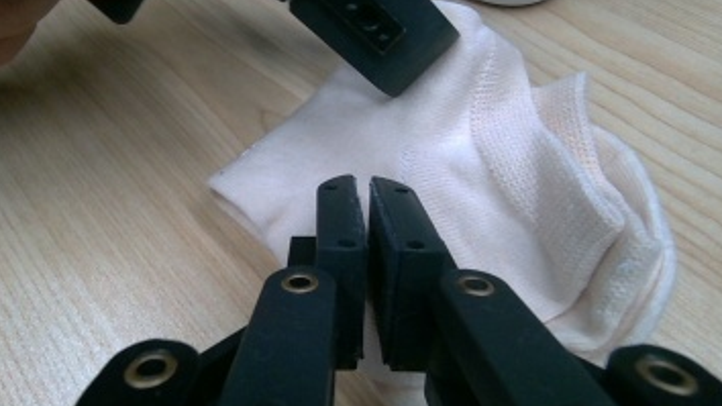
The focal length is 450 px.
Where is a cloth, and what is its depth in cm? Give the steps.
Position in the image: (531, 184)
Opposite edges: (299, 109), (668, 228)
Span in the image = √((668 - 299)² + (228 - 109)²) = 388 px
Real span ≈ 8.7 cm
Depth = focal length · real span / span in the image = 450 · 8.7 / 388 = 10.1 cm
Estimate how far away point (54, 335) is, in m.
0.11
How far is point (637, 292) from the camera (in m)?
0.08
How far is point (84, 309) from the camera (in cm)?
11.2
